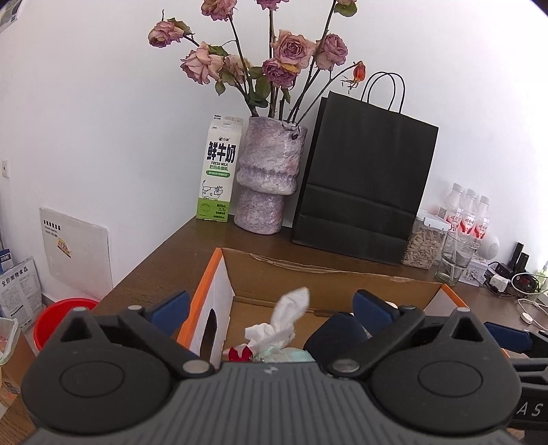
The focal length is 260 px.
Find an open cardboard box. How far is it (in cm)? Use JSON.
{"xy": [329, 274], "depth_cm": 30.4}
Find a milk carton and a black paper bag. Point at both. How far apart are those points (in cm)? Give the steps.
Milk carton: at (219, 171), depth ~ 52.8 cm
Black paper bag: at (363, 181), depth ~ 49.3 cm
Gap in the image plane ~ 29.9 cm
Depth gap = 52.8 - 49.3 = 3.5 cm
Straight-line distance = sqrt(gap in the image plane**2 + depth gap**2) = sqrt(29.9**2 + 3.5**2) = 30.1 cm
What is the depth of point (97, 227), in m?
0.717
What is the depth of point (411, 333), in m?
0.076
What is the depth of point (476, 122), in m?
0.496
